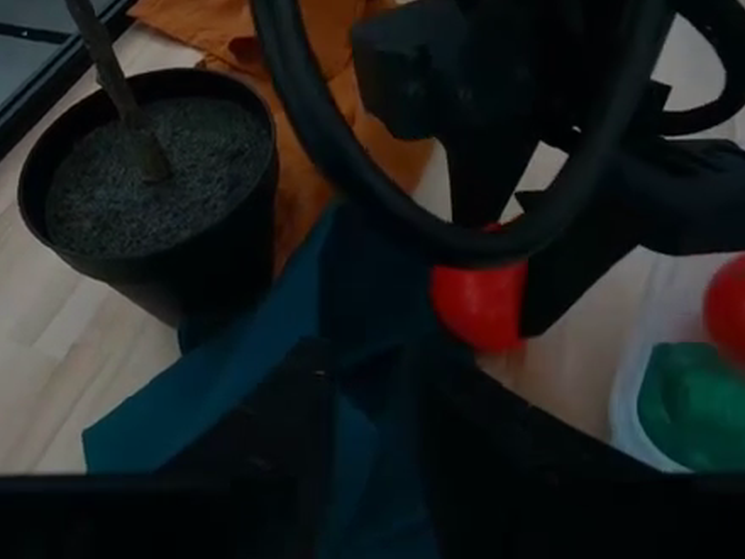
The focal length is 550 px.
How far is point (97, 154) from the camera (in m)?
0.275
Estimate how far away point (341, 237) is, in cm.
27.4
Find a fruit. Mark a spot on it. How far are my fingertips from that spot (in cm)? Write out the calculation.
Where the fingertips would meet: at (366, 369), depth ≈ 11.0 cm
Fruit: at (478, 302), depth ≈ 24.2 cm
Forward = object depth - fingertip depth = 24.2 - 11.0 = 13.2 cm
Right of the fingertips ≈ 6.2 cm
Down from the fingertips ≈ -0.6 cm
Total distance = √(forward² + right² + down²) = √(13.2² + 6.2² + (-0.6)²) = 14.6 cm
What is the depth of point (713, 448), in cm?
20.7
